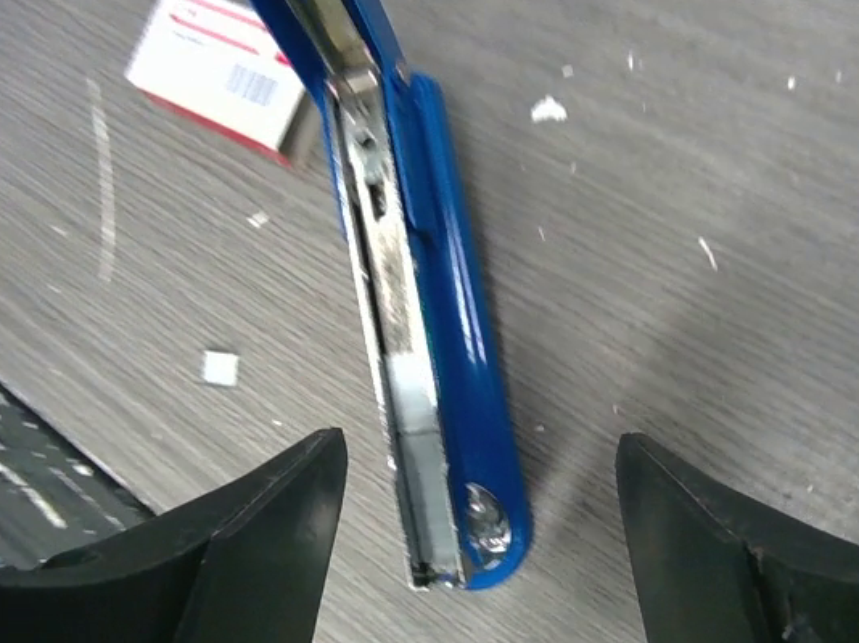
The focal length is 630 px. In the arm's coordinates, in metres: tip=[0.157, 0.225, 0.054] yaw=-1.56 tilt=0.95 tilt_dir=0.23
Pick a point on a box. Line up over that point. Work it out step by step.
Box: at (217, 58)
Spot straight below the gripper: (519, 436)
Gap right in the image ≈ -0.099 m
Gap up in the image ≈ 0.122 m
Image right, in the arm's axes = (cos(yaw), sin(yaw)) = (cos(-1.56), sin(-1.56)) = (0.011, -1.000)
Image up, in the arm's axes = (-sin(yaw), cos(yaw)) = (1.000, 0.011)
Move = gap right * image right + gap up * image up = -0.099 * (0.011, -1.000) + 0.122 * (1.000, 0.011) = (0.121, 0.100) m
Target = tip + move = (0.157, 0.225) + (0.121, 0.100) = (0.278, 0.325) m
Length of the move = sqrt(0.121^2 + 0.100^2) = 0.157 m
Already lined up (within 0.02 m)? 0.157 >= 0.02, so no
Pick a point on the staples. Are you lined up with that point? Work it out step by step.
Staples: at (415, 407)
Spot straight below the gripper: (519, 436)
Gap right in the image ≈ -0.021 m
Gap up in the image ≈ 0.008 m
Image right, in the arm's axes = (cos(yaw), sin(yaw)) = (cos(-1.56), sin(-1.56)) = (0.011, -1.000)
Image up, in the arm's axes = (-sin(yaw), cos(yaw)) = (1.000, 0.011)
Move = gap right * image right + gap up * image up = -0.021 * (0.011, -1.000) + 0.008 * (1.000, 0.011) = (0.008, 0.021) m
Target = tip + move = (0.157, 0.225) + (0.008, 0.021) = (0.165, 0.246) m
Length of the move = sqrt(0.008^2 + 0.021^2) = 0.022 m
Lined up (within 0.02 m)? 0.022 >= 0.02, so no
